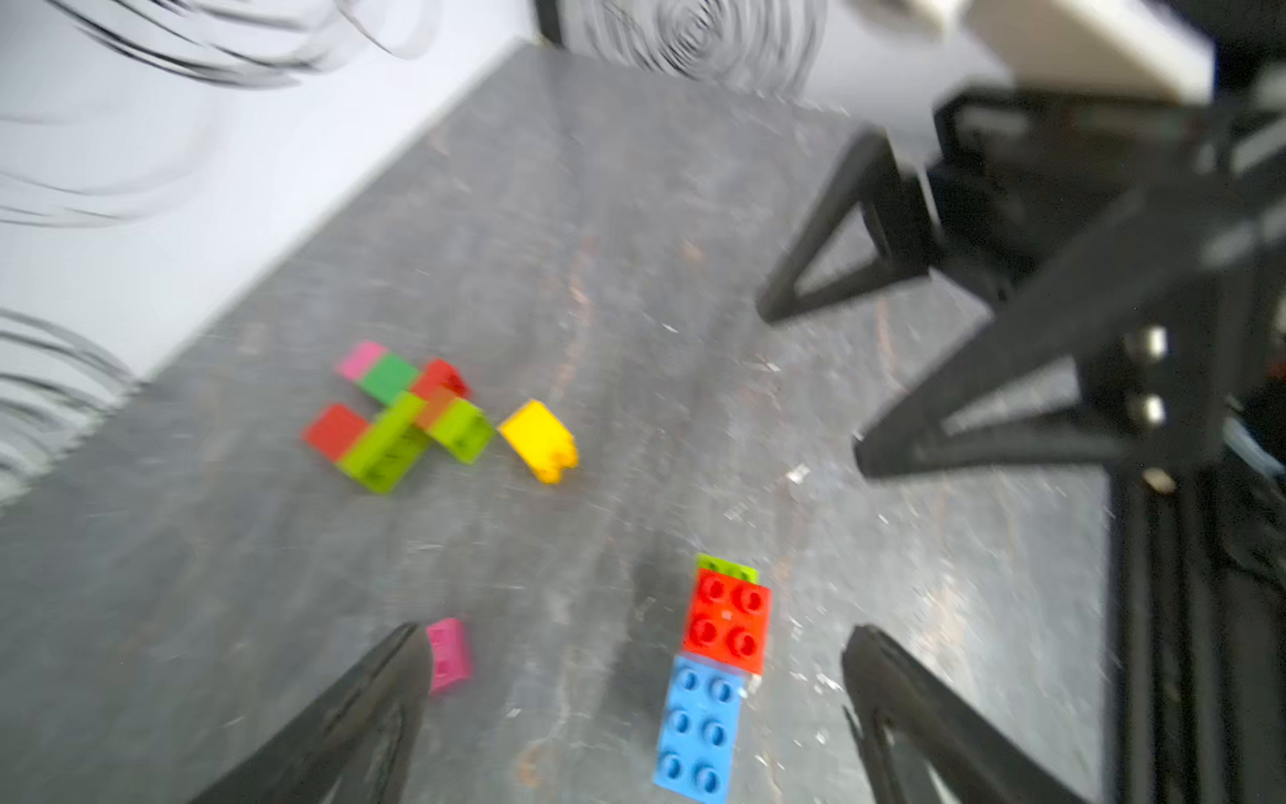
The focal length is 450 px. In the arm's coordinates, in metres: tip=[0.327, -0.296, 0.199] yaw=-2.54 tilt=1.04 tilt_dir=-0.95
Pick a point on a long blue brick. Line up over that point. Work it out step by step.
Long blue brick: at (698, 730)
Going straight down, the gripper lands at: (654, 693)
Gap right in the picture ≈ 0.021 m
Gap up in the picture ≈ -0.016 m
Picture right, in the arm's axes = (cos(yaw), sin(yaw)) = (cos(-2.54), sin(-2.54)) = (-0.824, -0.566)
Picture up, in the arm's axes = (-sin(yaw), cos(yaw)) = (0.566, -0.824)
Move = gap right × picture right + gap up × picture up = 0.021 × (-0.824, -0.566) + (-0.016) × (0.566, -0.824) = (-0.026, 0.001) m
New position = tip + move = (0.327, -0.296) + (-0.026, 0.001) = (0.301, -0.295) m
Distance to move = √((-0.026)² + 0.001²) = 0.026 m
Lined up to begin with (within 0.02 m)? 0.026 ≥ 0.02, so no
